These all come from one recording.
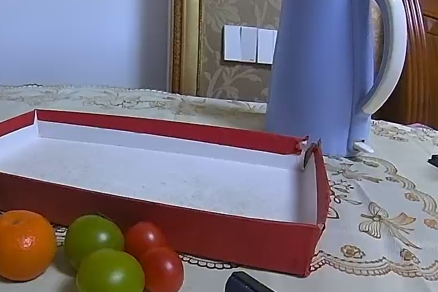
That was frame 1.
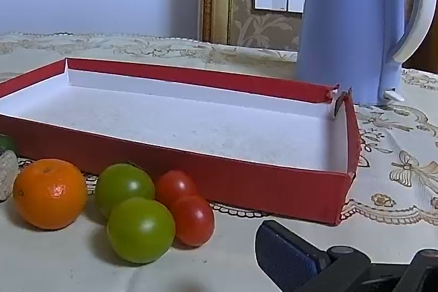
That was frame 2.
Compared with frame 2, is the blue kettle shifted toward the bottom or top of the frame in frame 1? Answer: Bottom
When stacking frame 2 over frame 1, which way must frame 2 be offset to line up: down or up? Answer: Down
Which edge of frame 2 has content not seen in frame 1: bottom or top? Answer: Bottom
